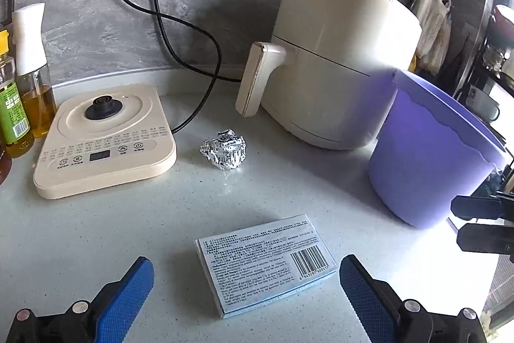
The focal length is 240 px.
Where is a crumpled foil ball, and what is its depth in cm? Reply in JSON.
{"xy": [224, 148], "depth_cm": 24.7}
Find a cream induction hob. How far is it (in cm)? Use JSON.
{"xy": [104, 142], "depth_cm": 23.1}
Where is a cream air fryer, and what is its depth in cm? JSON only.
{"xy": [341, 62], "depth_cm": 24.0}
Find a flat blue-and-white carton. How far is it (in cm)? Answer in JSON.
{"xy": [264, 263], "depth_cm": 17.3}
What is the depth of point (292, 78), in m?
0.299
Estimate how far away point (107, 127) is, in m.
0.251
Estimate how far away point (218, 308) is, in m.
0.156
